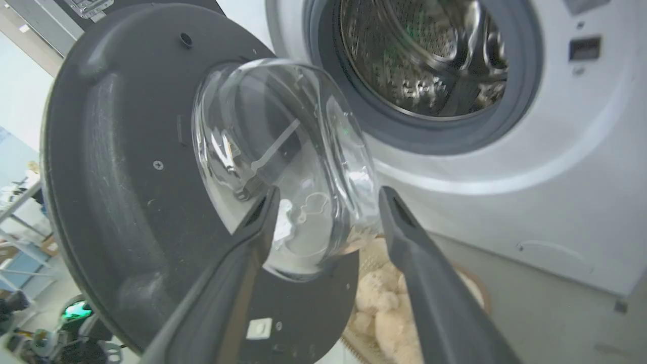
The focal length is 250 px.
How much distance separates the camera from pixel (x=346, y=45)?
About 17.0 inches from the camera.

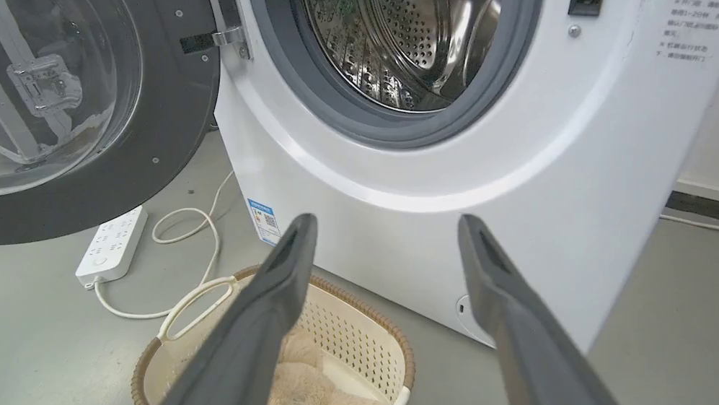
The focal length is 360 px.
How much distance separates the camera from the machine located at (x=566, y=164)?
About 11.9 inches from the camera.

